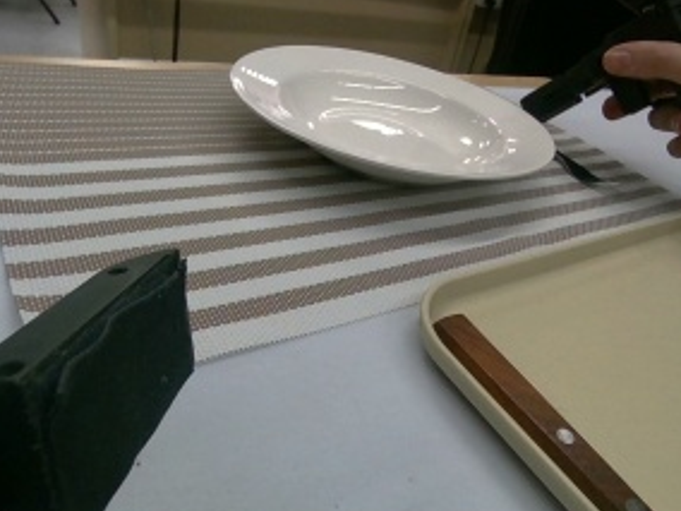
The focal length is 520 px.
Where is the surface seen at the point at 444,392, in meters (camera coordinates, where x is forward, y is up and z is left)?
(0.188, -0.050, -0.039)

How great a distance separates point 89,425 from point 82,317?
13 millimetres

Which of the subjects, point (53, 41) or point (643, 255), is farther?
point (53, 41)

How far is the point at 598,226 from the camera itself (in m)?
0.327

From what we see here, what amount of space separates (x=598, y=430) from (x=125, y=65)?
403 mm

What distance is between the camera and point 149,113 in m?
0.340

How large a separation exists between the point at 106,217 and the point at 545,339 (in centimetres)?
20.0

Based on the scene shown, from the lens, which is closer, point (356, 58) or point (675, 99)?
point (675, 99)

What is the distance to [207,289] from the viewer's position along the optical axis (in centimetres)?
21.2

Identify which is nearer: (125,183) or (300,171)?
(125,183)

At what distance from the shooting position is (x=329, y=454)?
0.527ft

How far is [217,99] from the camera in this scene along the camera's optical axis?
38.0 cm

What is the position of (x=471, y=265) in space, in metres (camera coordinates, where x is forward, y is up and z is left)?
(0.260, -0.005, -0.067)

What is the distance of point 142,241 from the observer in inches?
9.07

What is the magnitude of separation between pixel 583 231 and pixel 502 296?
0.382 ft

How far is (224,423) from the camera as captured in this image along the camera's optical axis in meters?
0.164

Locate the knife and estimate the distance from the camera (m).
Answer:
[547, 418], 0.167 m

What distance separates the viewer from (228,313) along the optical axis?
0.203 metres
